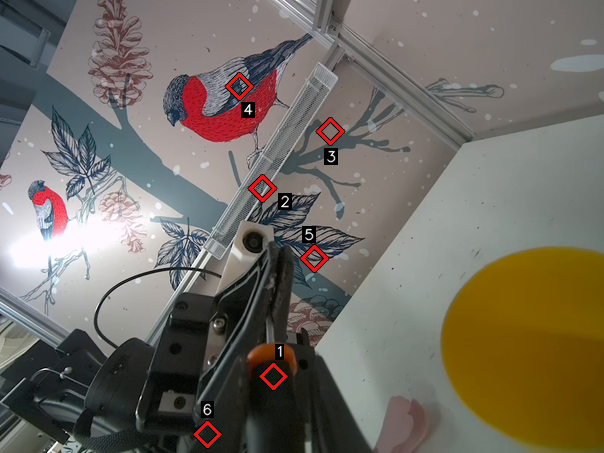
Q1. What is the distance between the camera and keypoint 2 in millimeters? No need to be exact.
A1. about 606 millimeters

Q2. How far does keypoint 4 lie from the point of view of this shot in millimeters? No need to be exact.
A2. about 617 millimeters

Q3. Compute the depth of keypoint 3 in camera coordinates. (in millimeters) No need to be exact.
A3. about 644 millimeters

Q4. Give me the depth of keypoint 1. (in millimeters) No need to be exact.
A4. about 86 millimeters

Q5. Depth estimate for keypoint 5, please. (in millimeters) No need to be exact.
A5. about 696 millimeters

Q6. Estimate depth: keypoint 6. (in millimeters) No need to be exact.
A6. about 59 millimeters

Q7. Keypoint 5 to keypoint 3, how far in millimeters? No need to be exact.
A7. about 309 millimeters

